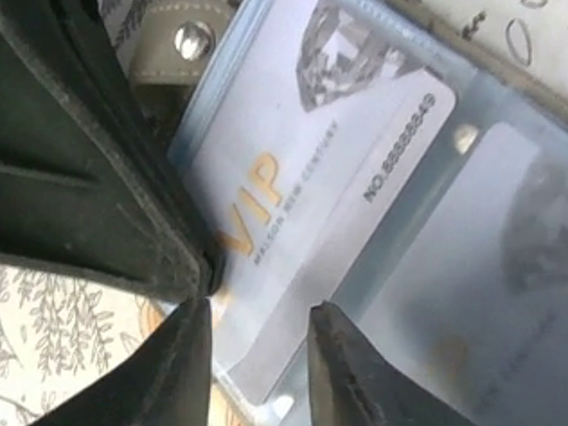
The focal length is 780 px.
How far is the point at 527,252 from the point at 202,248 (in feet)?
0.25

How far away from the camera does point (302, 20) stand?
17.5 centimetres

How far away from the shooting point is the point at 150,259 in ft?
0.60

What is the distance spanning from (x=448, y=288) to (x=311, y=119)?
4.8cm

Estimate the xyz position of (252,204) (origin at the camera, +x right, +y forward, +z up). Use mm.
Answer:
(-7, 181, 2)

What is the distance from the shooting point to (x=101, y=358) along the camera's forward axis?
0.23 m

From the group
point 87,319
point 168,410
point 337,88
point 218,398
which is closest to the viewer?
point 168,410

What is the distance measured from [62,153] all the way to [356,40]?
0.244 ft

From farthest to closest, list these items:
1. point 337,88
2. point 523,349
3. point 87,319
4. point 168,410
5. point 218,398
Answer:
point 87,319
point 218,398
point 337,88
point 523,349
point 168,410

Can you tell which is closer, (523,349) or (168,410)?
(168,410)

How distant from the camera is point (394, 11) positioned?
16.4cm

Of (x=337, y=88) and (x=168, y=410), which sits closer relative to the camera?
(x=168, y=410)

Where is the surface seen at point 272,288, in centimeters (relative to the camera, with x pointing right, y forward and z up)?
(-0.3, 17.6, -1.7)

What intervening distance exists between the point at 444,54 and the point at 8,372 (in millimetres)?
190

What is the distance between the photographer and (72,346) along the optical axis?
0.797 feet

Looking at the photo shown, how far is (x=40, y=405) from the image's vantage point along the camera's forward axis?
0.829ft

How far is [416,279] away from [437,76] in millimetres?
40

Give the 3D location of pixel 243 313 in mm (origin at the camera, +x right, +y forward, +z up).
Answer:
(-10, 182, -24)

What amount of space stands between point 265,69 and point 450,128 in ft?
0.17

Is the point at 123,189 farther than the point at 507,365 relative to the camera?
Yes

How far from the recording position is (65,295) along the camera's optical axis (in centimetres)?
24.8

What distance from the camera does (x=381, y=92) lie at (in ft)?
0.52

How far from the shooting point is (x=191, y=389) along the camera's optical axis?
11.5 centimetres
